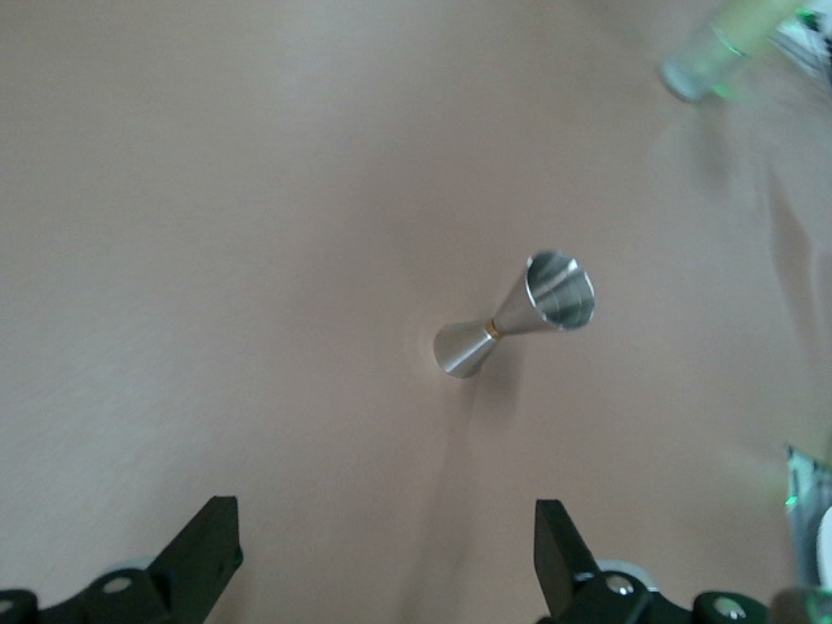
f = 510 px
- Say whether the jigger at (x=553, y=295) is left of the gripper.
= nope
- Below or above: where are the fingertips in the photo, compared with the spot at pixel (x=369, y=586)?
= above
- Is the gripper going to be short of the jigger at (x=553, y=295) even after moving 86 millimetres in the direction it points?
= yep
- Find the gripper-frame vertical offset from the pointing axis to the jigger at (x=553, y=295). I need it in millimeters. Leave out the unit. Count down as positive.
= -63
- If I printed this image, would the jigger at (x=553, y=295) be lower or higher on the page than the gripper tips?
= higher
